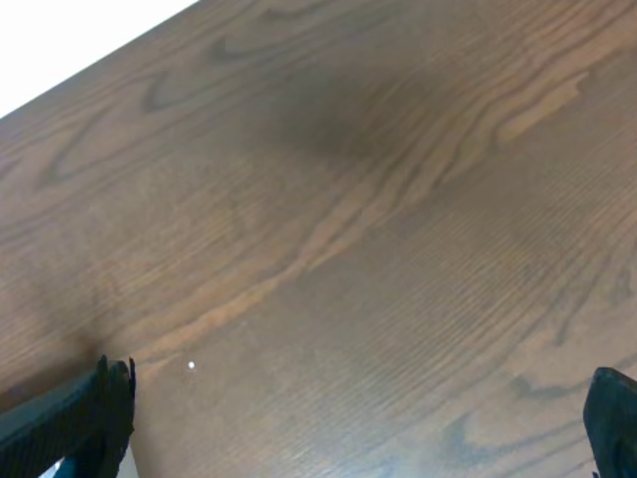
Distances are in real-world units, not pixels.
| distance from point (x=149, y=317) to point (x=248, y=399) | 0.126 m |
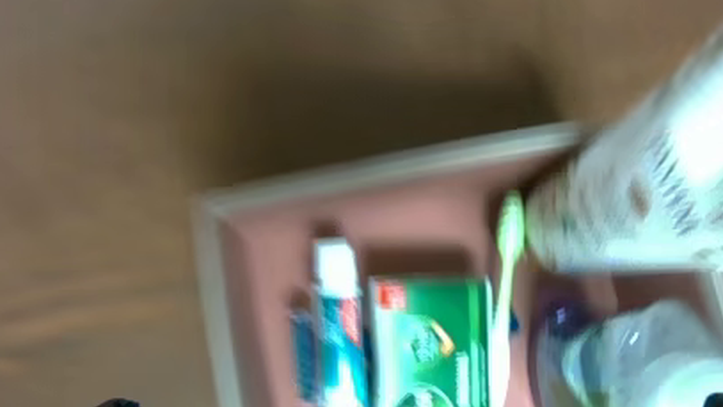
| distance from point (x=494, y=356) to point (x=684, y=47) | 0.217 m |
